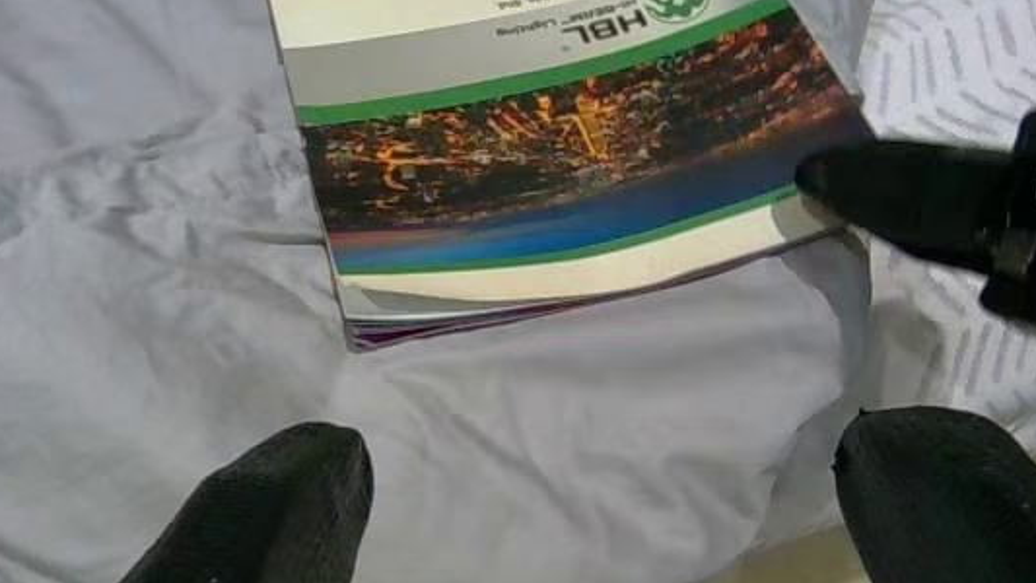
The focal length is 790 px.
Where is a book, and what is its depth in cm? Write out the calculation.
Position in the image: (562, 111)
Edge pixels: (304, 136), (804, 27)
Size in pixels = √((804 − 304)² + (136 − 27)²) = 512 px
Physical size ≈ 19.9 cm
Distance from the camera = focal length × physical size ÷ size in pixels = 790 × 19.9 ÷ 512 = 30.7 cm
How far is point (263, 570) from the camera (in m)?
0.067
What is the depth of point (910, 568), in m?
0.082
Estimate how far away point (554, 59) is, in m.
0.302
